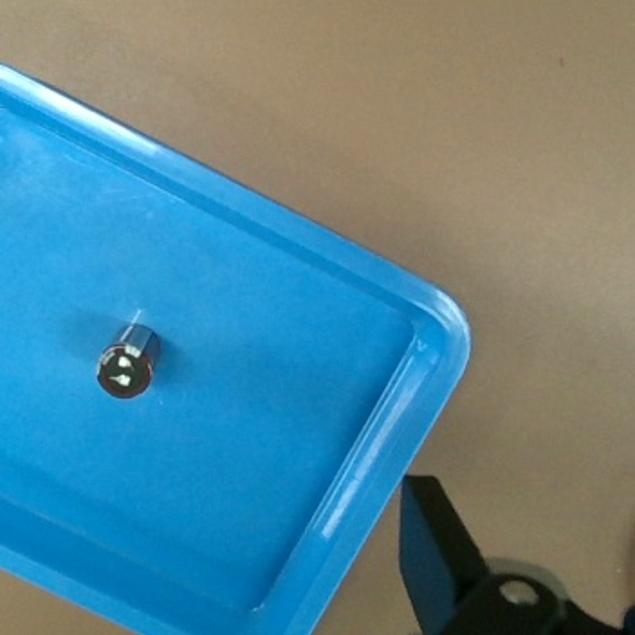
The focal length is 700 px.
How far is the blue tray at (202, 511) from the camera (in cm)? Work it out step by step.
Actual size ≈ 26.2 cm
Edges: (22, 575), (221, 177)
Size in pixels = √((221 − 22)² + (575 − 177)²) = 445 px
Distance from the camera = focal length × actual size / size in pixels = 700 × 26.2 / 445 = 41.2 cm
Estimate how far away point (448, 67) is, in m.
0.400
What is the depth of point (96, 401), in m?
0.426
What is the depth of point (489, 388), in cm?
42.6
